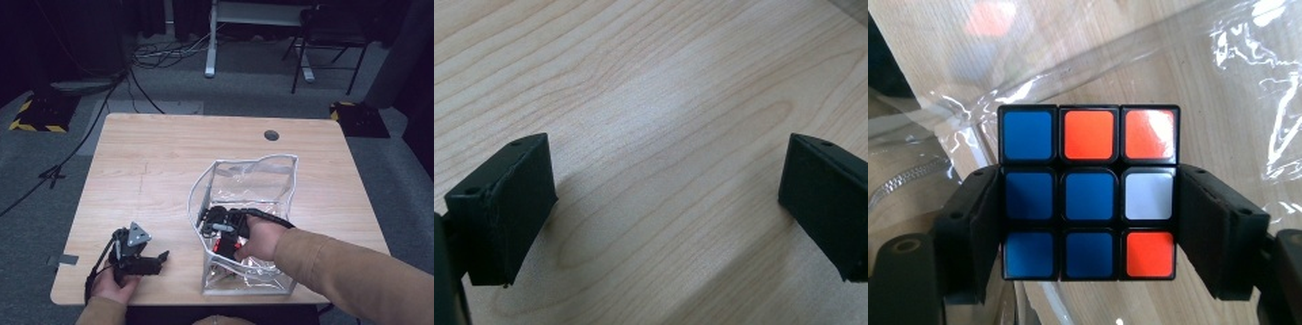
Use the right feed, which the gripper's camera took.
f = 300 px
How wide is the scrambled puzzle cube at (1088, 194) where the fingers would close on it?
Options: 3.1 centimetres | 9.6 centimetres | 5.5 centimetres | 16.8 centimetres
5.5 centimetres

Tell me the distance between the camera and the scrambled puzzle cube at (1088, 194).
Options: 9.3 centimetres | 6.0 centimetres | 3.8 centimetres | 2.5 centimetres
9.3 centimetres

